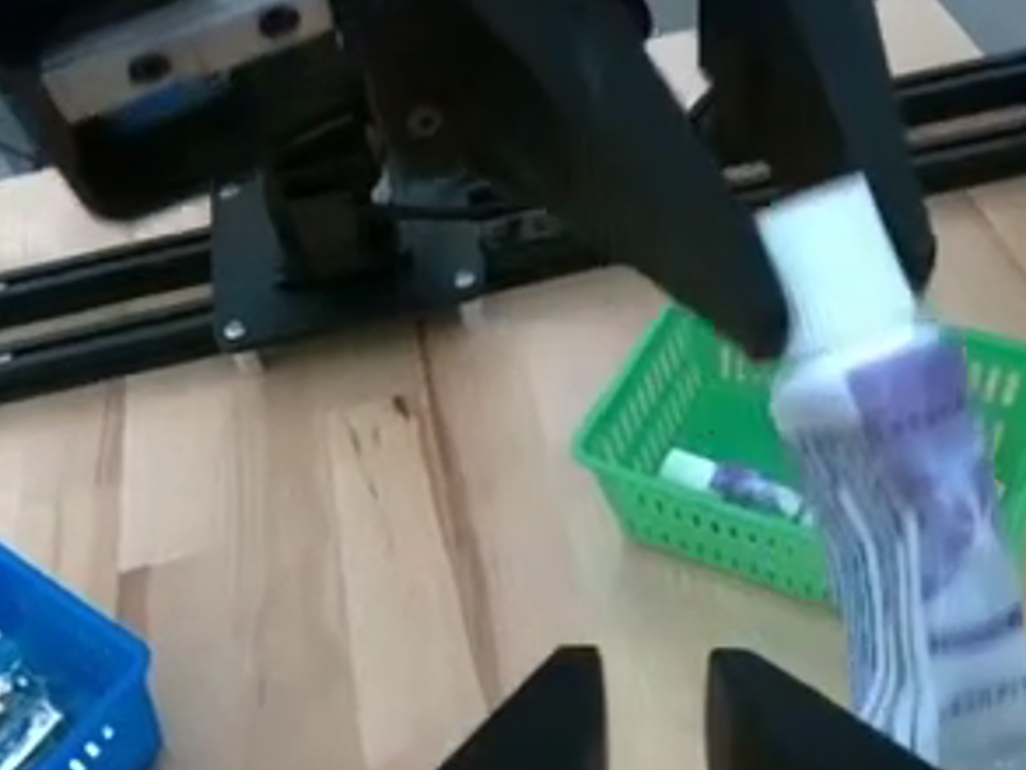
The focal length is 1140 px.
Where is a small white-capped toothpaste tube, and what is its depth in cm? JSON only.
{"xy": [870, 393], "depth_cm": 13.0}
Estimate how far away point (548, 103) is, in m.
0.145
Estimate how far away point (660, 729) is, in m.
0.396
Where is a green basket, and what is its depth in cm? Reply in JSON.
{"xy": [691, 393], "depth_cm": 47.3}
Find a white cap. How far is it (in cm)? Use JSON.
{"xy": [845, 288], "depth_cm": 13.2}
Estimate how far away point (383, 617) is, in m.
0.436
